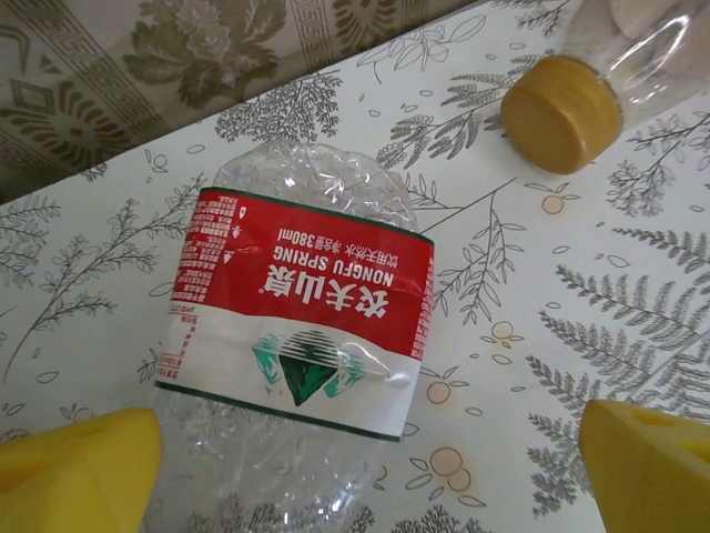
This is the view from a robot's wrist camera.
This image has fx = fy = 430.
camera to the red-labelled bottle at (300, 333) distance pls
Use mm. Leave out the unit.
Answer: 129
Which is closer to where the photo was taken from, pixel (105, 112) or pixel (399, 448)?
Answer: pixel (399, 448)
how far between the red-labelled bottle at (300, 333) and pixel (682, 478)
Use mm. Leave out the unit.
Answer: 93
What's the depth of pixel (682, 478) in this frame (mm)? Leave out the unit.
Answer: 65
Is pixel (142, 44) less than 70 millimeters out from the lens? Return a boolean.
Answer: False
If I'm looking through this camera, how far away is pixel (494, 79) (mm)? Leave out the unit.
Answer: 191
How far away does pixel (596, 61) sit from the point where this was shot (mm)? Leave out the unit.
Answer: 144
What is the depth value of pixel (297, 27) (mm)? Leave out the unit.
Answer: 193
